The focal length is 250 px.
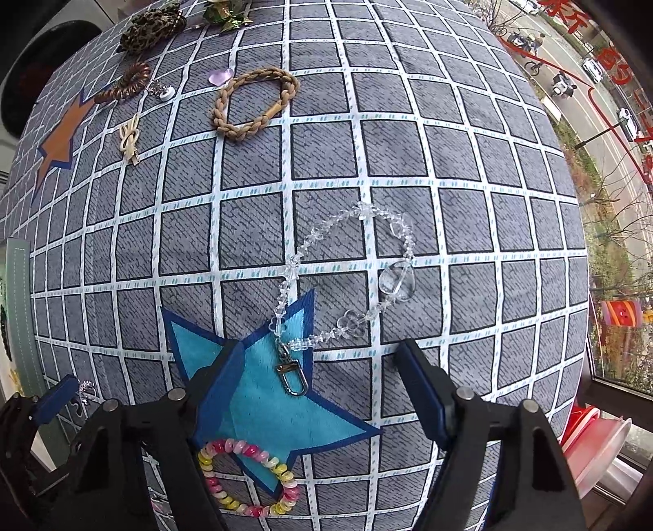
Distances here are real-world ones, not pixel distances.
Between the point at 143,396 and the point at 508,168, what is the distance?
295 millimetres

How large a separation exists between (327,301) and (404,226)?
5.7 cm

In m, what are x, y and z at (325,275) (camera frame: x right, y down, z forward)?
(0.003, -0.002, 0.127)

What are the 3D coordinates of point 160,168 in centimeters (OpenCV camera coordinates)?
(-10.5, -7.3, 12.9)

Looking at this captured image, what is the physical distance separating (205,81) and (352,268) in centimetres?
17.6

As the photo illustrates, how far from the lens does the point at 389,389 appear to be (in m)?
0.126

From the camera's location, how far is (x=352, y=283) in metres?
0.127

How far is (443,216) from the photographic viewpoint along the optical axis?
12.6 centimetres

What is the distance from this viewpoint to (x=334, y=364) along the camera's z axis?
0.414 ft

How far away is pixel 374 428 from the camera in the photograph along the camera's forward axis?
0.126 m

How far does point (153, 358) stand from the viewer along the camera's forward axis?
0.126 meters

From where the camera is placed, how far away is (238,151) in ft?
0.422

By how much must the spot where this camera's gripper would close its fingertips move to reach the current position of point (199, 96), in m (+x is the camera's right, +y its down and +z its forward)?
(-0.088, -0.168, 0.001)

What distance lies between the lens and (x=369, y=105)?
0.128 meters

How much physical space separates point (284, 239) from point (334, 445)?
0.122 meters

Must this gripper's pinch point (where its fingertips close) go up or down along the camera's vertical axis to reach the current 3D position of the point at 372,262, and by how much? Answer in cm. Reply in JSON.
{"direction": "up", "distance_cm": 4.5}

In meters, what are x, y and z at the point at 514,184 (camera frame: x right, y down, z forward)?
(0.134, -0.065, 0.125)

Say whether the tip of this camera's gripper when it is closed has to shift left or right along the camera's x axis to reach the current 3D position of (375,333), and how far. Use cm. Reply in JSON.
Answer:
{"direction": "right", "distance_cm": 2.8}

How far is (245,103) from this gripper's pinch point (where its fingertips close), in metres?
0.159

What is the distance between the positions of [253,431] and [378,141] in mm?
184

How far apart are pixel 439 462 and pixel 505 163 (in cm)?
21.2

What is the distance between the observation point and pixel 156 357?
126 mm
